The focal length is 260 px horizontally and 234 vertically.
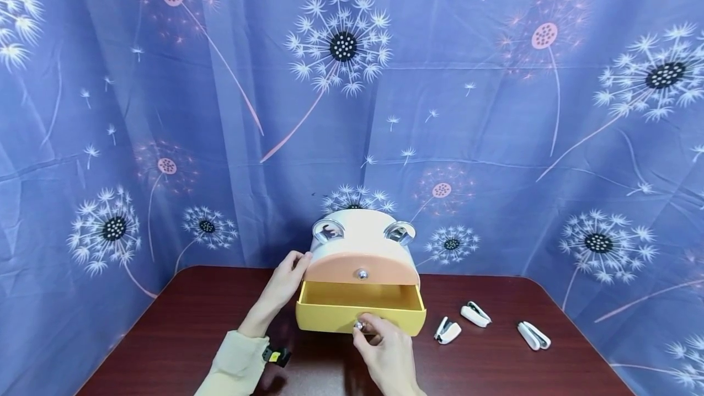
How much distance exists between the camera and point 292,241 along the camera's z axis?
677mm

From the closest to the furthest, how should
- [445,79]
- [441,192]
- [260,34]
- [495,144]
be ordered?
[260,34] → [445,79] → [495,144] → [441,192]

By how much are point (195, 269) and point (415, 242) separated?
58.5 cm

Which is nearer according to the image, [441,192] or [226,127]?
[226,127]

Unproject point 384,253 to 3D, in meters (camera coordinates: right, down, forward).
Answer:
(0.073, 0.140, 0.592)

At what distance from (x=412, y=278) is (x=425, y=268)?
0.852 feet

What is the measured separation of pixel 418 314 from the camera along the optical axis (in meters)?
0.458

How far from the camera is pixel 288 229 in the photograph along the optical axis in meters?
0.656

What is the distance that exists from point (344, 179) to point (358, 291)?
267mm

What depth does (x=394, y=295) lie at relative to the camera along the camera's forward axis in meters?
0.562

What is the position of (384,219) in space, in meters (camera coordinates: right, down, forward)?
(0.073, 0.054, 0.599)

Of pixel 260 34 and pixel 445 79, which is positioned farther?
pixel 445 79

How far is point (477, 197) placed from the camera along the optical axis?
0.613 metres

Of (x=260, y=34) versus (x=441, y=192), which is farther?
(x=441, y=192)

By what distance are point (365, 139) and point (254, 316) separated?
402 mm

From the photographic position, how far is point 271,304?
0.434 metres

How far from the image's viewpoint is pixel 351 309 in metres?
0.454

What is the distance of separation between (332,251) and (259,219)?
0.650 ft

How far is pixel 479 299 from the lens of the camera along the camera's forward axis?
0.676 metres

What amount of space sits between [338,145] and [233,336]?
0.410 m

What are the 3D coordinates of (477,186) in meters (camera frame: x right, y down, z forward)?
(0.283, -0.030, 0.598)

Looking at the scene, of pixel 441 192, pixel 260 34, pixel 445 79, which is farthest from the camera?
pixel 441 192

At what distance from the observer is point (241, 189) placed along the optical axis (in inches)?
23.08
